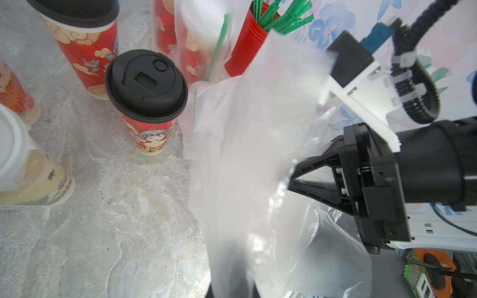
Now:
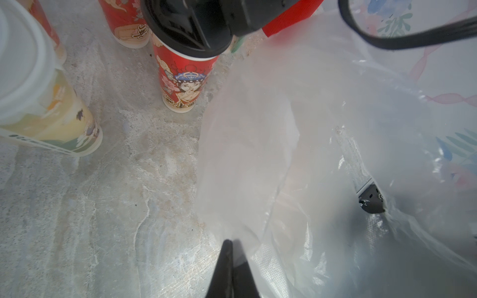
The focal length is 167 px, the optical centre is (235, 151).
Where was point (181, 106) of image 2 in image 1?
[150, 150]
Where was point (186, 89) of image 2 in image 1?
[152, 140]
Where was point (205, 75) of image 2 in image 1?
[167, 129]
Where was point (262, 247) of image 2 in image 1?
hidden
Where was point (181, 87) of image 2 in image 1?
[147, 139]
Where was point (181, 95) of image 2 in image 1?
[148, 144]
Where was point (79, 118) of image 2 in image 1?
[50, 178]
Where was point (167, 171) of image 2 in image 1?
[140, 211]
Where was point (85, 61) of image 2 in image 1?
[58, 116]
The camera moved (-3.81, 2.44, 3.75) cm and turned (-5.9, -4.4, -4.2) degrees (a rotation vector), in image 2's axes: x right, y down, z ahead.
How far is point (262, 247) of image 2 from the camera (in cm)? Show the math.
Match in image 1: hidden, so can't triangulate
Estimated depth ≈ 31.3 cm
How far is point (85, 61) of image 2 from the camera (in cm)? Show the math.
Match in image 1: (58, 116)
Lens distortion: small, but non-square pixels can throw off triangulation
Estimated depth ≈ 26.2 cm
